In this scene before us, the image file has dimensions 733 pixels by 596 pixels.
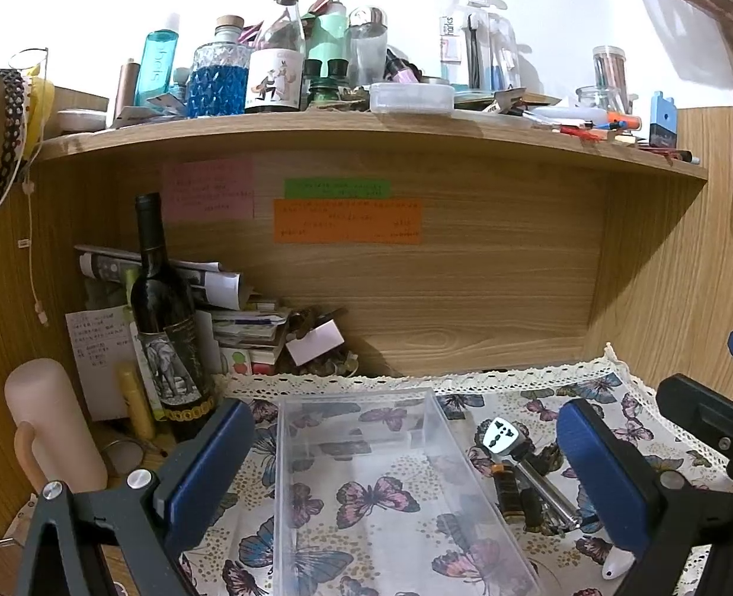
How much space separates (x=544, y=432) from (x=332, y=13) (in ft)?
1.911

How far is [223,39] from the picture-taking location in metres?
0.266

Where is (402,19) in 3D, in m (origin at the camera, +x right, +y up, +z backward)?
(0.040, 0.406, -0.418)

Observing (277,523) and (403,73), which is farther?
(403,73)

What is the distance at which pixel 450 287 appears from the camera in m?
0.535

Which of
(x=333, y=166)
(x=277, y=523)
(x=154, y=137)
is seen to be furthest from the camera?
(x=333, y=166)

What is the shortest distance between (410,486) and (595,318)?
437 mm

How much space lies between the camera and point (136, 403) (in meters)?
0.368

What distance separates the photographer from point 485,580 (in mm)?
219

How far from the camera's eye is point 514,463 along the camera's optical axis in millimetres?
358

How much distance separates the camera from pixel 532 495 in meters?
0.297

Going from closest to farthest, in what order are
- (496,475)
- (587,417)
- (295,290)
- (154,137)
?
(587,417), (154,137), (496,475), (295,290)

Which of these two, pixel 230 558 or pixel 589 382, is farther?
pixel 589 382

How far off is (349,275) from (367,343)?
0.109 metres

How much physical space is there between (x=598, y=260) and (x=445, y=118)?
436 millimetres

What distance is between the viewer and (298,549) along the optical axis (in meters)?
0.256

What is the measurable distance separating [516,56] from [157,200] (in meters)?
0.485

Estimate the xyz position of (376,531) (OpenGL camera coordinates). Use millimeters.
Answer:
(4, -208, -278)

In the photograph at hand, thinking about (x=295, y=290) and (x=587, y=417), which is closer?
(x=587, y=417)

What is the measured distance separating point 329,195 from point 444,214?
16.2cm

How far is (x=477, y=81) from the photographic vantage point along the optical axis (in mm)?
400

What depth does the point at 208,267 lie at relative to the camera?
1.232 ft

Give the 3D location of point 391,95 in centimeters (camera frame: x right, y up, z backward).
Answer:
(1.5, 14.7, -23.5)
